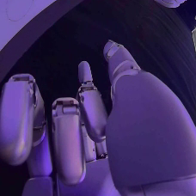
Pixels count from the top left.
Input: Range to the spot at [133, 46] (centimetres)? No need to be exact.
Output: Somewhere near 88 cm.
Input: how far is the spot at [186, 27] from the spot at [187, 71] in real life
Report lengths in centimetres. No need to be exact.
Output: I'd say 150 cm.
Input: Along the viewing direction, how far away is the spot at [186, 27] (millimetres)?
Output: The camera is 1929 mm from the spot at [186, 27].
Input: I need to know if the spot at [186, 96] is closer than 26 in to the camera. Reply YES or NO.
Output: NO.
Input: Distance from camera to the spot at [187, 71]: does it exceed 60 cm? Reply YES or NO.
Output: YES.
